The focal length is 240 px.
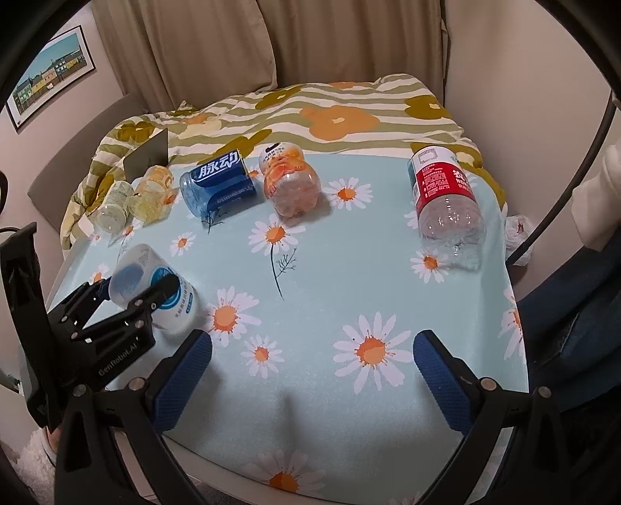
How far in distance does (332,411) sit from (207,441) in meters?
0.111

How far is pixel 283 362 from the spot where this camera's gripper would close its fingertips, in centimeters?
7.1

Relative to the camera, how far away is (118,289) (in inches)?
5.83

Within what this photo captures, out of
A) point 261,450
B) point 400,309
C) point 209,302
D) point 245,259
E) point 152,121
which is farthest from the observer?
point 152,121

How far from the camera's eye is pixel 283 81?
3.626 ft

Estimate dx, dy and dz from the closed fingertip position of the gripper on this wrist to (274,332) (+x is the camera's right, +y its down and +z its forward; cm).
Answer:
(-3.3, 2.1, 6.8)

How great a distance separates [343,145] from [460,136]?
391 mm

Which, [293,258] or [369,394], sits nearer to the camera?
[369,394]

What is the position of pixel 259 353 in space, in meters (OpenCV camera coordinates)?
(-0.043, 0.074, 0.188)

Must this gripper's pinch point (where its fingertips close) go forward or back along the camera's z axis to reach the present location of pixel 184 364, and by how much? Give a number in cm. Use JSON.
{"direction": "back", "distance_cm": 4.7}

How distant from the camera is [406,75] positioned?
0.882m

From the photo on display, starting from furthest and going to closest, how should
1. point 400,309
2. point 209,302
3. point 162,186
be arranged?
point 162,186, point 209,302, point 400,309

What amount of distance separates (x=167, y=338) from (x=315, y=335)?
6.04 inches

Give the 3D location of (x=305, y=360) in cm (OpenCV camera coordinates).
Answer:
(-0.4, 7.6, 18.0)

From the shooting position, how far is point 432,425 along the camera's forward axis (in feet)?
0.433

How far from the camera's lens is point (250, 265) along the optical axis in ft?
0.784

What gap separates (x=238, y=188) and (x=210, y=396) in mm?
225

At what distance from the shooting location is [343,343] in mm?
182

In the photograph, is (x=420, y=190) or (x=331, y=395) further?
(x=420, y=190)

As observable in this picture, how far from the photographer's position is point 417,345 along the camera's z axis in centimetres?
11.1

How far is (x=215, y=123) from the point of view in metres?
0.932

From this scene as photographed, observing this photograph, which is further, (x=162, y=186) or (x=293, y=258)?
(x=162, y=186)

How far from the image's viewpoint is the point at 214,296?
0.225 meters

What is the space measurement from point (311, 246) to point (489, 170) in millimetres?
883

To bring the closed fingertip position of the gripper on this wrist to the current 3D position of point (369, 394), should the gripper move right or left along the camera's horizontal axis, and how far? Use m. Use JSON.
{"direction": "right", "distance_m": 0.043}

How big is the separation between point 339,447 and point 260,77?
159.9 centimetres

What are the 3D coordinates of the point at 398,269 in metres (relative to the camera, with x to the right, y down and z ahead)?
(0.081, 0.004, 0.210)
